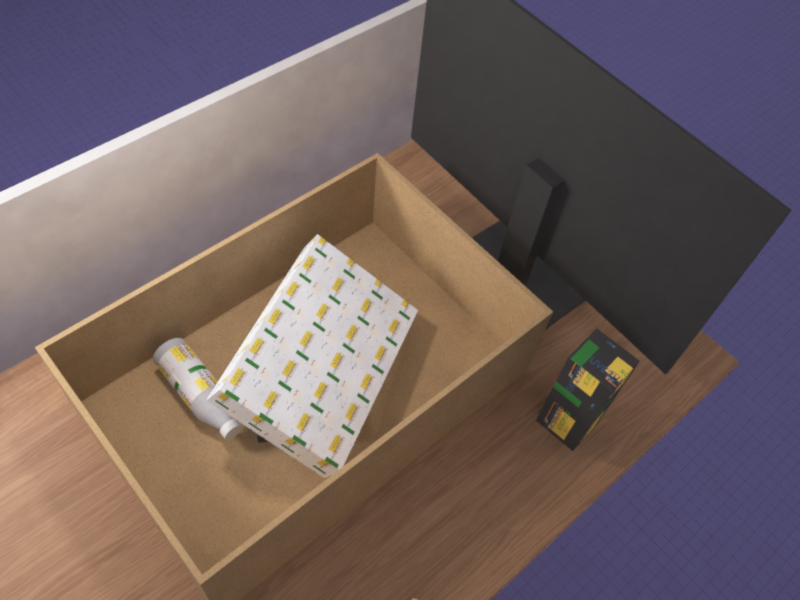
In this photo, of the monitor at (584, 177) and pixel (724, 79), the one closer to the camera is the monitor at (584, 177).
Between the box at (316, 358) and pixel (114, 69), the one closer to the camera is the box at (316, 358).
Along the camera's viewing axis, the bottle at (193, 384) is 113.7 centimeters out.
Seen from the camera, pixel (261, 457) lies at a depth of 113.9 centimeters.
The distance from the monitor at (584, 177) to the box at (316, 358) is 46.1 centimeters.
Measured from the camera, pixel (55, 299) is 129.1 centimeters away.
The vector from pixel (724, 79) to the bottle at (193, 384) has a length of 264.7 centimeters.
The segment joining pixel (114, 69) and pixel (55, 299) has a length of 177.9 centimeters.
